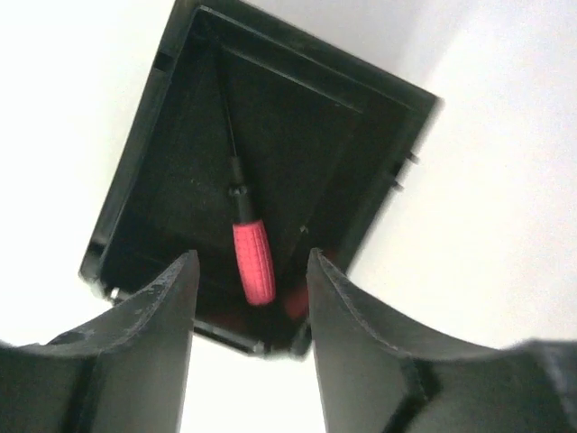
Measure how far the screwdriver at x=252, y=257 and the point at x=364, y=116 are from each other. -> ~10.9 centimetres
i need the depth for the point at x=225, y=168 -> Around 24.1 centimetres.
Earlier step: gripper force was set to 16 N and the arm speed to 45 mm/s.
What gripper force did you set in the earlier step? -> 16 N
Give me the depth of the screwdriver at x=252, y=257. -> Approximately 24.2 centimetres.
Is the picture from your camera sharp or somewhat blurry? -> Somewhat blurry
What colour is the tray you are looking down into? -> Black
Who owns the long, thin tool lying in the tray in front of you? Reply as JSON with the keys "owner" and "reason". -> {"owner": null, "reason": "I can't tell who owns the tool from a photo."}
